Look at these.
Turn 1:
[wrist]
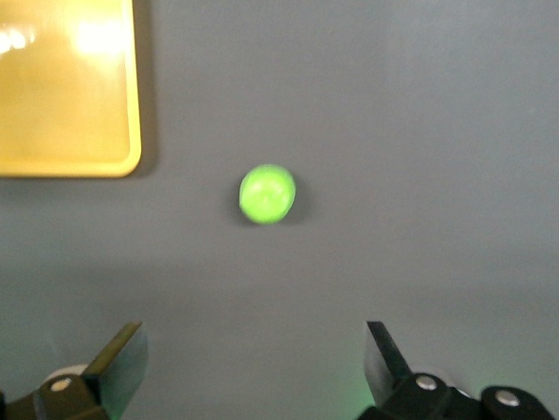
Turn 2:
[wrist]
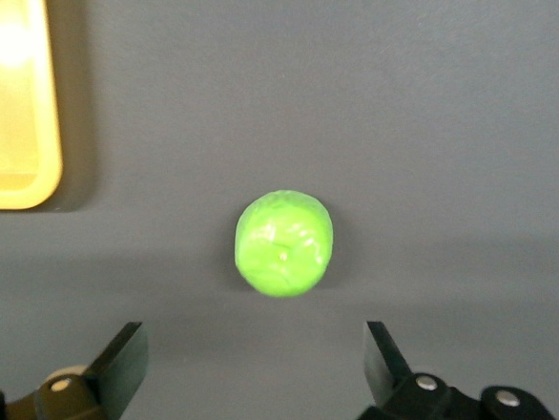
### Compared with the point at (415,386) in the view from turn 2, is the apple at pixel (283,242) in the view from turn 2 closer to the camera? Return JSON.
{"estimate": false}

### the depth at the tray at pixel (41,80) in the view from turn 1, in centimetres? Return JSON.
{"estimate_cm": 48.6}

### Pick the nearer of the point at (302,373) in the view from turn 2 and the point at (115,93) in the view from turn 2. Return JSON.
{"estimate": "point at (115,93) in the view from turn 2"}

